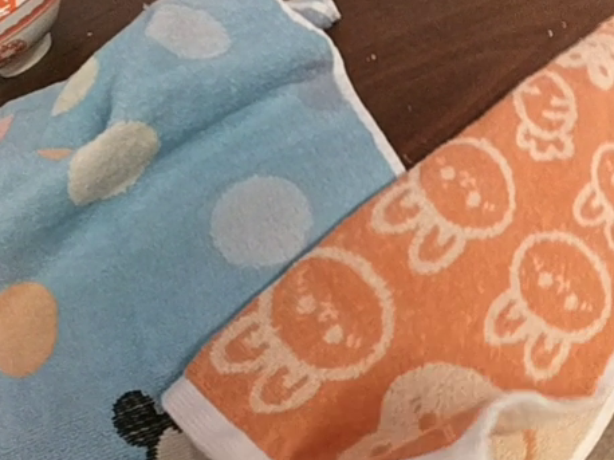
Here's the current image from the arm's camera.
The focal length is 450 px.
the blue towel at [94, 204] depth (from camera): 18.7cm
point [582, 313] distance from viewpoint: 15.5cm
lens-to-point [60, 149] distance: 19.7cm
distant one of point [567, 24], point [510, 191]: point [567, 24]
